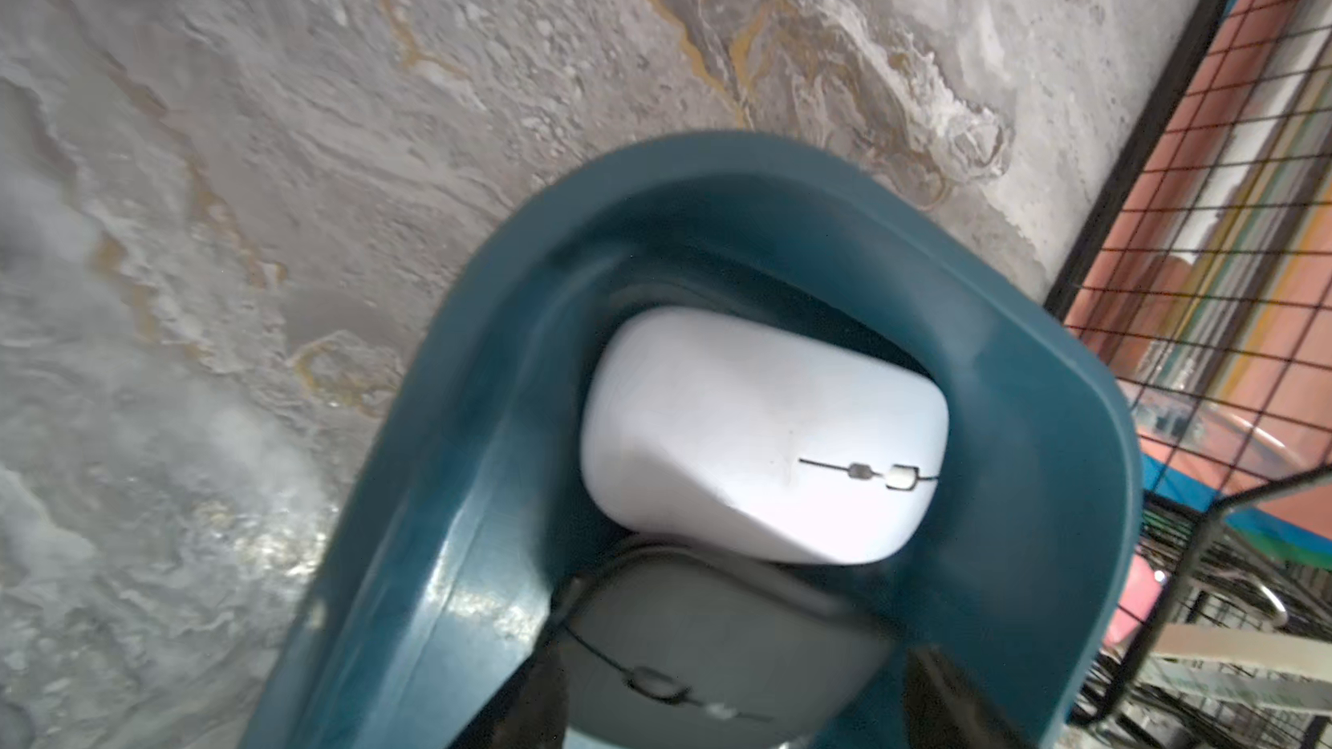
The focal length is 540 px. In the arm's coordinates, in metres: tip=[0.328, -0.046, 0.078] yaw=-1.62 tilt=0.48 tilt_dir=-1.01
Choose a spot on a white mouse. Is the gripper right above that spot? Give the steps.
White mouse: at (753, 437)
Where the gripper would land: (668, 548)
Error right in the image ≈ 0.021 m
Error up in the image ≈ 0.025 m
Image right, in the arm's axes = (cos(yaw), sin(yaw)) = (cos(-1.62), sin(-1.62)) = (-0.049, -0.999)
Image up, in the arm's axes = (-sin(yaw), cos(yaw)) = (0.999, -0.049)
Move = error right × image right + error up × image up = 0.021 × (-0.049, -0.999) + 0.025 × (0.999, -0.049) = (0.024, -0.022) m
Goal = tip + move = (0.328, -0.046) + (0.024, -0.022) = (0.352, -0.068) m
Length of the move = √(0.024² + (-0.022)²) = 0.033 m
Lined up (within 0.02 m)? 0.033 ≥ 0.02, so no
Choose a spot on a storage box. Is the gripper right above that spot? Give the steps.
Storage box: at (1054, 504)
Where the gripper would land: (668, 548)
Error right in the image ≈ 0.098 m
Error up in the image ≈ 0.005 m
Image right, in the arm's axes = (cos(yaw), sin(yaw)) = (cos(-1.62), sin(-1.62)) = (-0.049, -0.999)
Image up, in the arm's axes = (-sin(yaw), cos(yaw)) = (0.999, -0.049)
Move = error right × image right + error up × image up = 0.098 × (-0.049, -0.999) + 0.005 × (0.999, -0.049) = (0.000, -0.098) m
Goal = tip + move = (0.328, -0.046) + (0.000, -0.098) = (0.328, -0.144) m
Length of the move = √(0.000² + (-0.098)²) = 0.098 m
Lined up (within 0.02 m)? 0.098 ≥ 0.02, so no
